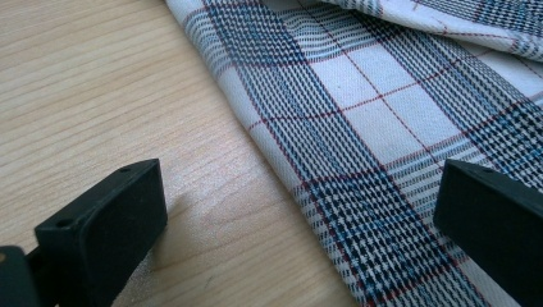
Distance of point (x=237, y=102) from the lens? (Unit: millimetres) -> about 110 millimetres
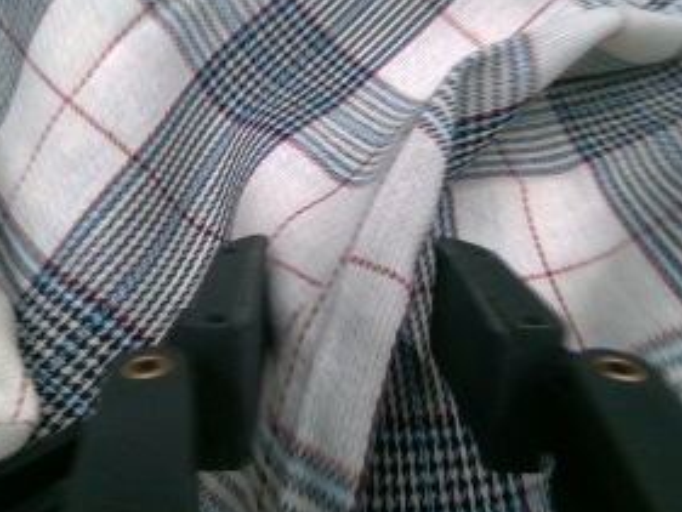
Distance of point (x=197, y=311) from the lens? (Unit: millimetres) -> about 74 millimetres
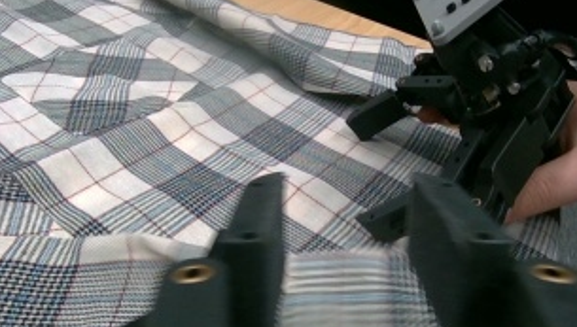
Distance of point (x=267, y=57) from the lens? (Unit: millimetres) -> about 355 millimetres
